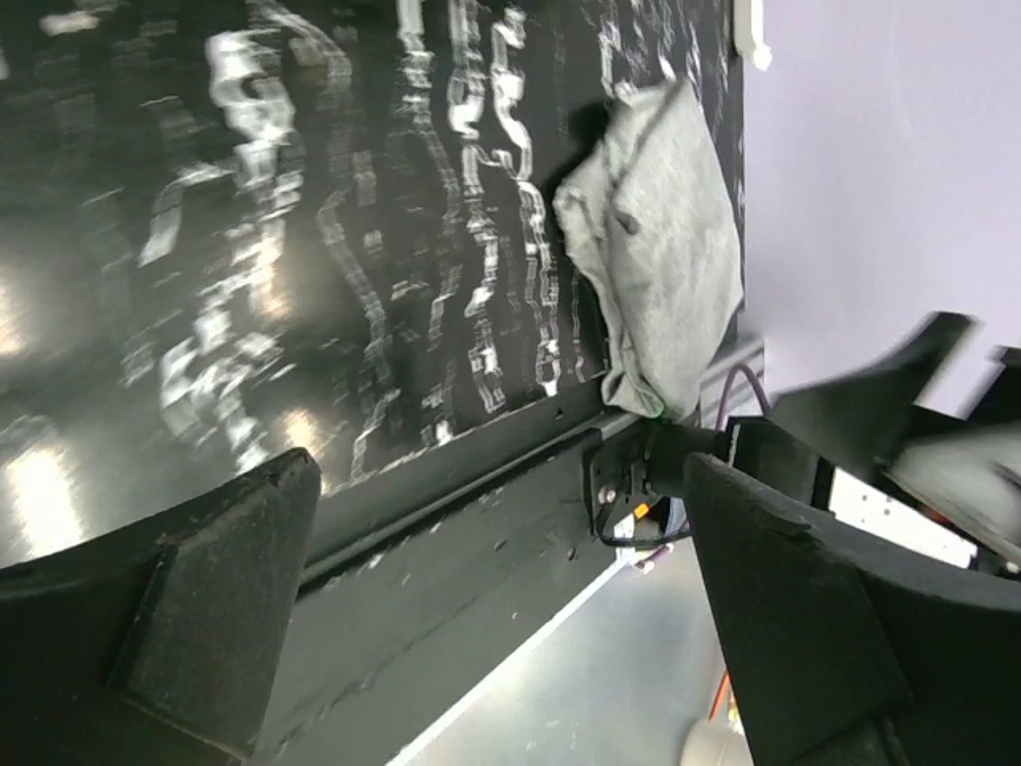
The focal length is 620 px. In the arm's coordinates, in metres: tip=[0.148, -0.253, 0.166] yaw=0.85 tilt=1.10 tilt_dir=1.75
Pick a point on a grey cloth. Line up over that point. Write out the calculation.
Grey cloth: pixel (640, 251)
Where the gripper would land: (201, 408)
Offset right in the image ≈ 0.271 m
Offset up in the image ≈ 0.087 m
Image right, in the arm's axes = (cos(yaw), sin(yaw)) = (cos(0.85), sin(0.85)) = (0.660, 0.751)
Image up, in the arm's axes = (-sin(yaw), cos(yaw)) = (-0.751, 0.660)
Move = offset right × image right + offset up × image up = 0.271 × (0.660, 0.751) + 0.087 × (-0.751, 0.660) = (0.114, 0.261) m
New position = tip + move = (0.148, -0.253) + (0.114, 0.261) = (0.262, 0.008) m
Length of the move = √(0.114² + 0.261²) = 0.285 m
Lined up before moving (within 0.02 m)? 0.285 ≥ 0.02, so no
